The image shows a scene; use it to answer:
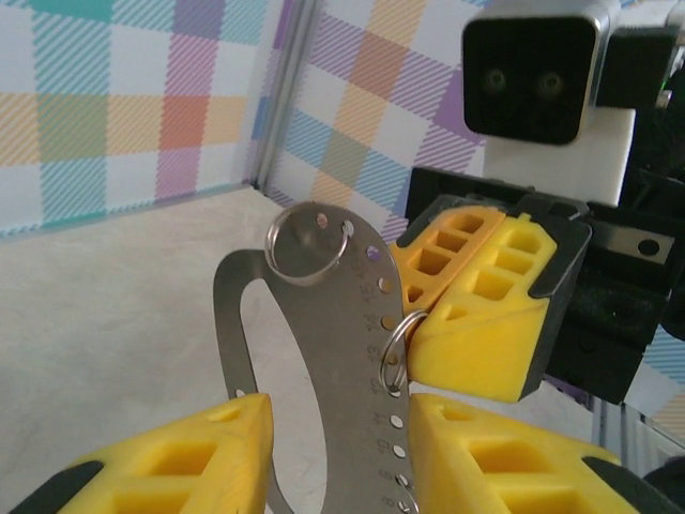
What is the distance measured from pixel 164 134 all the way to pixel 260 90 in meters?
0.22

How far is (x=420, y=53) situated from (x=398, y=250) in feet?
2.14

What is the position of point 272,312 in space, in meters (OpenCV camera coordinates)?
(-0.086, 0.072, 0.566)

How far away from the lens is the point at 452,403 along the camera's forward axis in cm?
8.4

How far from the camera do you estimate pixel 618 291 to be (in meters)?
0.15

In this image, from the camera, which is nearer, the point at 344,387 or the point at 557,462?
the point at 557,462

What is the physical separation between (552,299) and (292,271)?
72mm

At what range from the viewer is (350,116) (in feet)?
2.56

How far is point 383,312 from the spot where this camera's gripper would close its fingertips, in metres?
0.03

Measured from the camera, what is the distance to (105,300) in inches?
19.10

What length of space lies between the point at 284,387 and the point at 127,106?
1.459ft

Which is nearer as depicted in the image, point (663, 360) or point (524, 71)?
point (524, 71)

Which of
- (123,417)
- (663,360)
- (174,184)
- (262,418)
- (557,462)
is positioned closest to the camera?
(557,462)

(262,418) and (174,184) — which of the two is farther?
(174,184)

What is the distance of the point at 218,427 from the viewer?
75 mm

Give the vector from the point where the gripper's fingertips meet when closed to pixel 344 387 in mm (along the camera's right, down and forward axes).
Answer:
(1, 3, 31)

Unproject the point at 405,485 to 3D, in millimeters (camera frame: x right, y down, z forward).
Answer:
(20, 67, 123)

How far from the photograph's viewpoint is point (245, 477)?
7.4 cm

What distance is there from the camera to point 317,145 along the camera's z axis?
837 millimetres

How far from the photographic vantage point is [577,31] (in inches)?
4.80

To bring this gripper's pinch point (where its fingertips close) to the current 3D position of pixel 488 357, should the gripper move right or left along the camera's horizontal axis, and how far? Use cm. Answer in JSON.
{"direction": "right", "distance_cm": 4.0}

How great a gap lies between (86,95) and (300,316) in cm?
55.9

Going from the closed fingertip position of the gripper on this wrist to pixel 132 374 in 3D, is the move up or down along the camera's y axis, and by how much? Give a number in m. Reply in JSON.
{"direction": "down", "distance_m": 0.081}

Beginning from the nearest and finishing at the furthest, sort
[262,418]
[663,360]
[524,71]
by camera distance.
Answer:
[262,418], [524,71], [663,360]

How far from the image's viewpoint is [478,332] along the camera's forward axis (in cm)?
10.8

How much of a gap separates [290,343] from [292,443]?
13.8 cm

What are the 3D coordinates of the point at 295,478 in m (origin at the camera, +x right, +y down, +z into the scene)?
(-0.038, 0.204, 0.388)
